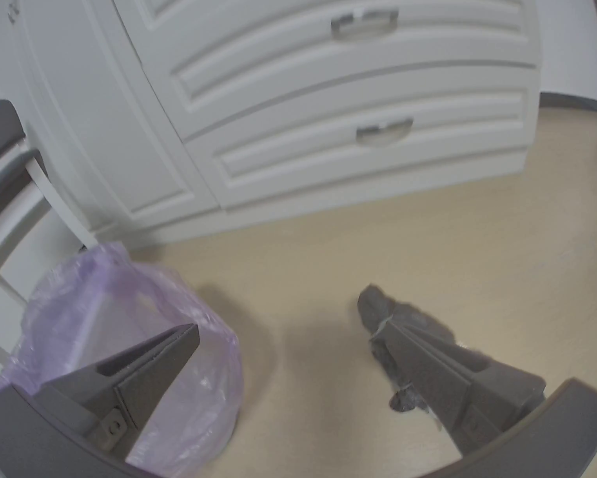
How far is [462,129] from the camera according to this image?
0.997 ft

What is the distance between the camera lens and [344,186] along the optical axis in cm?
43.2

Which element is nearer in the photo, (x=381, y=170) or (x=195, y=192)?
(x=381, y=170)

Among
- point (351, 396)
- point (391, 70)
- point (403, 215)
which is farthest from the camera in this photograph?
point (403, 215)

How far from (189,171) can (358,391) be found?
0.516 m

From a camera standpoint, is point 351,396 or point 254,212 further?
point 254,212

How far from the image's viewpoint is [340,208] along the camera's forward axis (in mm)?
474

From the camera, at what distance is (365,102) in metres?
0.299

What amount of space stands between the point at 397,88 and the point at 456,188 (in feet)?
0.873

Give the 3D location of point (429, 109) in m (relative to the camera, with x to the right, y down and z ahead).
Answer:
(0.241, -0.228, 0.291)

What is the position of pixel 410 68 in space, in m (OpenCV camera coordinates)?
(0.190, -0.277, 0.245)

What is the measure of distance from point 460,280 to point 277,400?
0.318 m

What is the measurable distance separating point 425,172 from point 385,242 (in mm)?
187

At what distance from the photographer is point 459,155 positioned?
1.134ft

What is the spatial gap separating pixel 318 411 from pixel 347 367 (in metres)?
0.068

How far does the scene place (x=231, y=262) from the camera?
1.505 ft

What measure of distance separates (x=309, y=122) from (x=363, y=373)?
1.315 feet

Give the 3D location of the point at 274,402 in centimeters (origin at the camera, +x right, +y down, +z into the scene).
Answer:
(-2.9, 22.2, 23.3)

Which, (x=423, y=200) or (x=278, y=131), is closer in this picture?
(x=278, y=131)

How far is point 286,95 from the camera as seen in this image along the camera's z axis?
0.982 ft

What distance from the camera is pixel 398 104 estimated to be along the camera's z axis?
0.964ft

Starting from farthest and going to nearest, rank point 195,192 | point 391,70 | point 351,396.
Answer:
point 195,192 > point 391,70 > point 351,396

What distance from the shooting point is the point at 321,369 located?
25.1 cm
